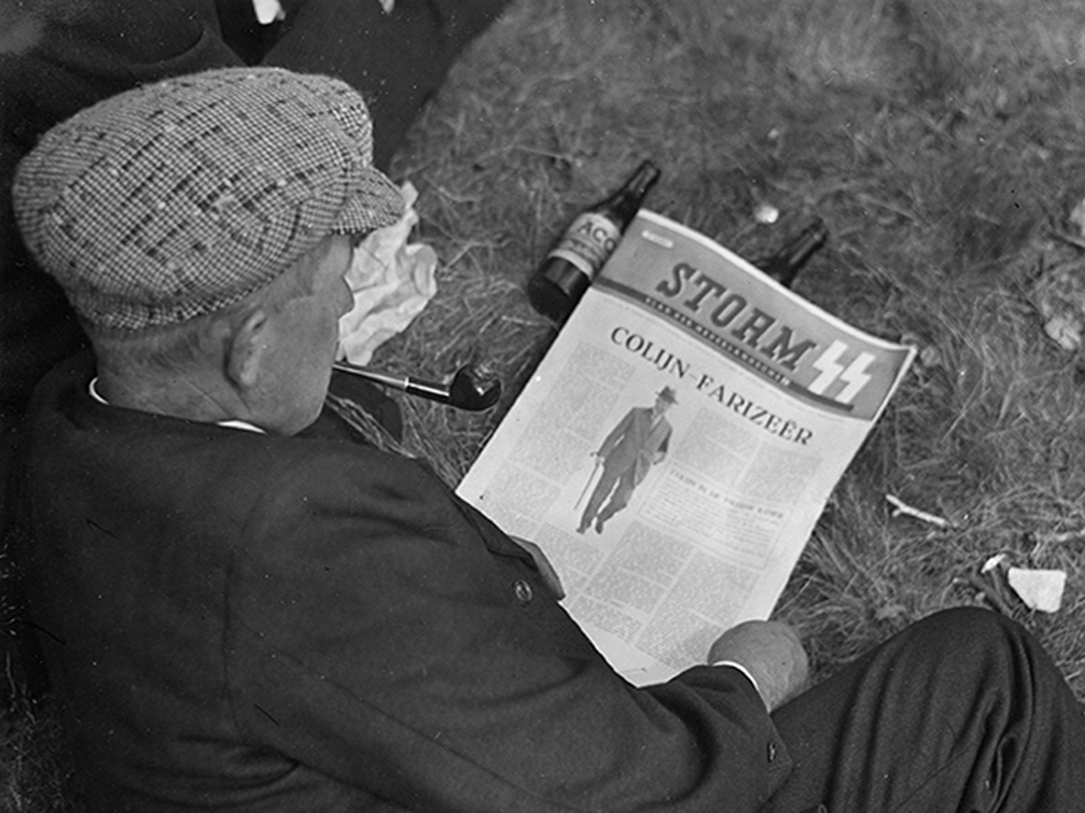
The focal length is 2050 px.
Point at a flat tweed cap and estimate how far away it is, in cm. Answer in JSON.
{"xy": [198, 192], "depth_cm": 132.8}
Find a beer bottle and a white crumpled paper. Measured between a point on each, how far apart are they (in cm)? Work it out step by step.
Beer bottle: pixel (588, 246), depth ≈ 189.4 cm
White crumpled paper: pixel (387, 286), depth ≈ 190.8 cm
Gap across the image ≈ 19.0 cm
Depth gap = 190.8 - 189.4 = 1.4 cm
Distance = √(gap across the image² + depth gap²) = √(19.0² + 1.4²) = 19.1 cm
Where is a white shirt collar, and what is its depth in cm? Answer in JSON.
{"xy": [219, 423], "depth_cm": 142.3}
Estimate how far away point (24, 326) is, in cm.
155.1
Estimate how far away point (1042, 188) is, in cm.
192.4
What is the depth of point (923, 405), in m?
1.860
